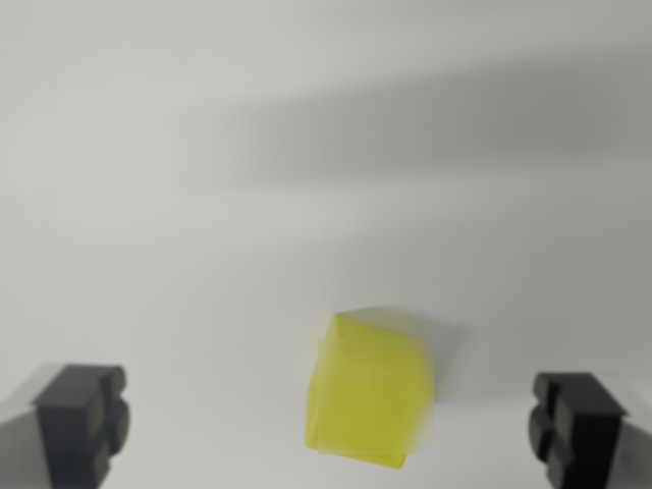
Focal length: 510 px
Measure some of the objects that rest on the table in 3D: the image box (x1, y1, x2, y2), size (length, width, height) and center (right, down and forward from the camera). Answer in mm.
- yellow block: [306, 315, 434, 469], [71, 56, 56], [28, 82, 295] mm

